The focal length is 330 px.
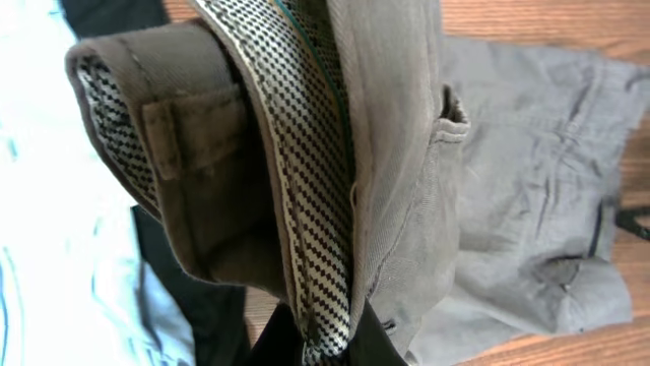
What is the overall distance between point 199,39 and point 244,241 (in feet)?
0.173

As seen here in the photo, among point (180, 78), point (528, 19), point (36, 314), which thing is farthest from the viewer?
point (528, 19)

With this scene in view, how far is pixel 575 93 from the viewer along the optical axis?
327 millimetres

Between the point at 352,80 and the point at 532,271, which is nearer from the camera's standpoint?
the point at 352,80

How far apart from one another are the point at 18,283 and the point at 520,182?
0.472m

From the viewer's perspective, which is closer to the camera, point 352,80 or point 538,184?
point 352,80

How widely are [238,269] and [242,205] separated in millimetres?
17

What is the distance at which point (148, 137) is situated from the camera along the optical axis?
0.225 feet

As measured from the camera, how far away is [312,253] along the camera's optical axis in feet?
0.240

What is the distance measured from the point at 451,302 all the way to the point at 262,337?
30.4cm

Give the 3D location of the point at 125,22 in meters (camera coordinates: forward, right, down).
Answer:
(0.279, -0.171, -0.138)

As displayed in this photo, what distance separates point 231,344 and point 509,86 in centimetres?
36.2

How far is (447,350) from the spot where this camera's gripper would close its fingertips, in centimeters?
30.0

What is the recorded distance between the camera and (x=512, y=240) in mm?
327

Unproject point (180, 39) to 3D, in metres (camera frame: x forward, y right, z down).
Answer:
(0.070, -0.031, -0.031)

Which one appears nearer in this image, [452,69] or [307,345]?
[307,345]

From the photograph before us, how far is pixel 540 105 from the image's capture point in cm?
32.6

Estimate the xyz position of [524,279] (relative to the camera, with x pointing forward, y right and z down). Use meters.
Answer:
(0.326, 0.197, 0.094)

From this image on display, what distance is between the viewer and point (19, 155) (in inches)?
9.97

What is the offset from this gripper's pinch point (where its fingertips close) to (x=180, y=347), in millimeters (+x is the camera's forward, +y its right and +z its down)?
(195, -129, 111)

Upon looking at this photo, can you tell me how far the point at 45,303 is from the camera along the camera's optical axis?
285mm

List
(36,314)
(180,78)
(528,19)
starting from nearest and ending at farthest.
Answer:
1. (180,78)
2. (36,314)
3. (528,19)

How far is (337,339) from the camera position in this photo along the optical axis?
73mm

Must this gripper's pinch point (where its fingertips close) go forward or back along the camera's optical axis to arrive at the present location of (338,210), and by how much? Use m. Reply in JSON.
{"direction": "back", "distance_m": 0.018}

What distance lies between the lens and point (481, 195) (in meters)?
0.321

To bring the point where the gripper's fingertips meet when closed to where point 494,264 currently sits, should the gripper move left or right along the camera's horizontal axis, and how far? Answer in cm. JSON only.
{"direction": "right", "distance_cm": 16.7}

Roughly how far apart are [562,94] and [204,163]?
0.372m
